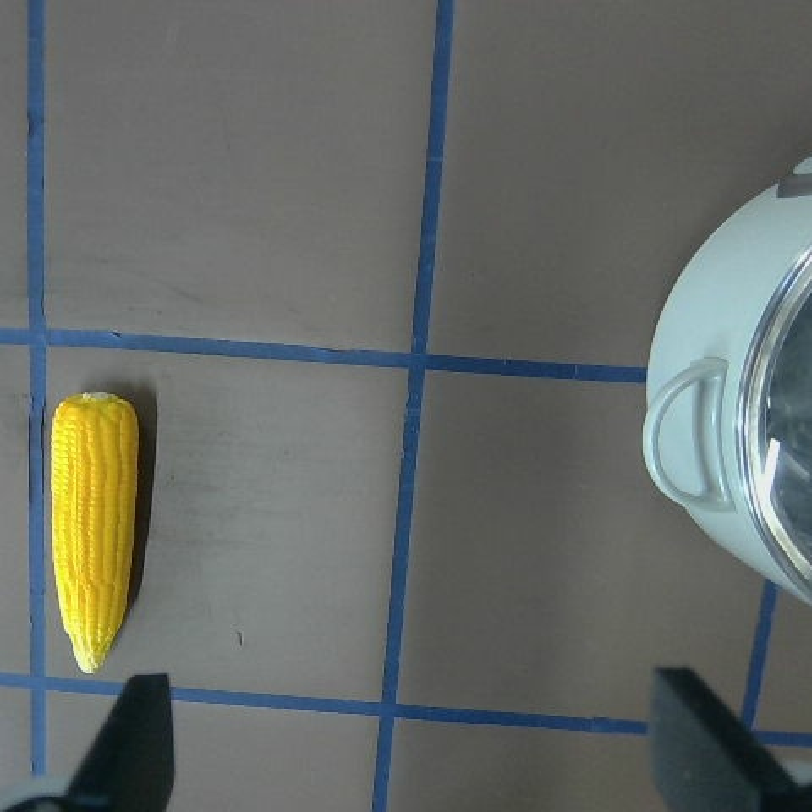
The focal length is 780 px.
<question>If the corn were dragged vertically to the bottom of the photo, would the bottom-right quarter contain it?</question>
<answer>No.</answer>
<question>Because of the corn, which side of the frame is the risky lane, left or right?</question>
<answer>Left.</answer>
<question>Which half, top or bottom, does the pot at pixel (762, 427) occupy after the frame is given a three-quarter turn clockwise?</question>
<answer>Top.</answer>
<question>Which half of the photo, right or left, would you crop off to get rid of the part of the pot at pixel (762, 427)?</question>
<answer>Right.</answer>
